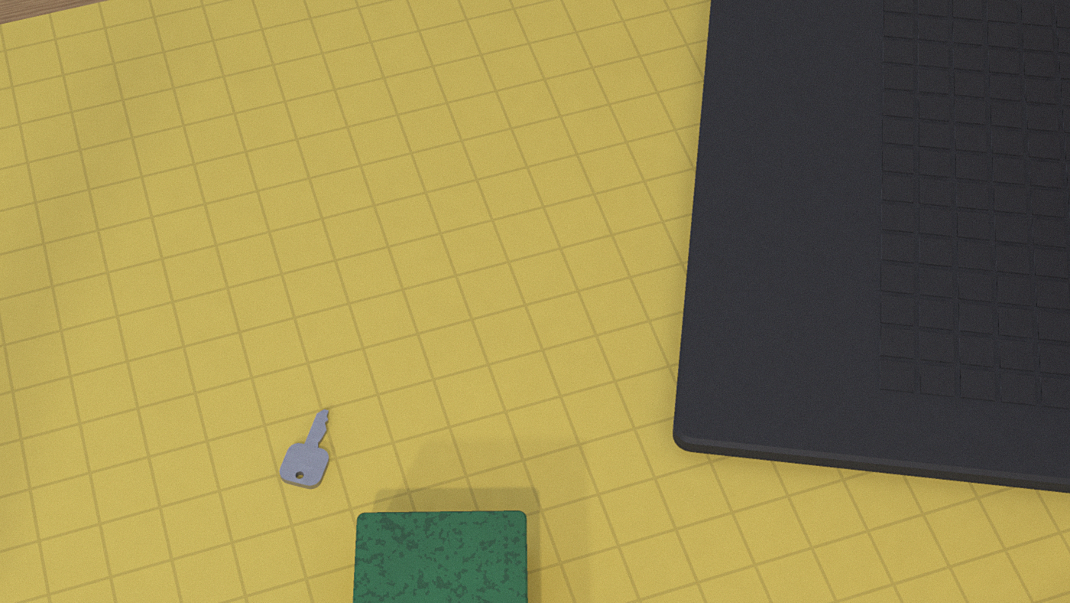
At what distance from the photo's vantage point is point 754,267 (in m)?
0.849

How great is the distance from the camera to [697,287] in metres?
0.842

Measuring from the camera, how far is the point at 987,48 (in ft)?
3.057

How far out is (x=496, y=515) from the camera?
0.744 metres

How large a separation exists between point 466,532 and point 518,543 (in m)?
0.023

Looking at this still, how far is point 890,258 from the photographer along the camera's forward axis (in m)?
0.851

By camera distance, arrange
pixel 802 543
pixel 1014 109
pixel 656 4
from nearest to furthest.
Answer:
pixel 802 543 → pixel 1014 109 → pixel 656 4

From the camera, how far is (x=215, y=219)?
0.879 meters

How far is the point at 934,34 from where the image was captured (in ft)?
3.071

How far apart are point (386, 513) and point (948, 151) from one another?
0.361m

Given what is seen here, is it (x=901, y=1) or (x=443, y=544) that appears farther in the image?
(x=901, y=1)

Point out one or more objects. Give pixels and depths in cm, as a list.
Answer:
- key (307, 457): 79.7 cm

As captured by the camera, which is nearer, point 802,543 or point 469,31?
point 802,543

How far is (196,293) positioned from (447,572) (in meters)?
0.217

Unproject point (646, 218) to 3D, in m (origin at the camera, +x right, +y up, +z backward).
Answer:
(0.058, 0.043, -0.881)

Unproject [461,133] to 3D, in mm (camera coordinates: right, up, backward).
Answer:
(-39, 90, -912)

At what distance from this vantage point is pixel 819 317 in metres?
0.832

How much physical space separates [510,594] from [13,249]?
330mm
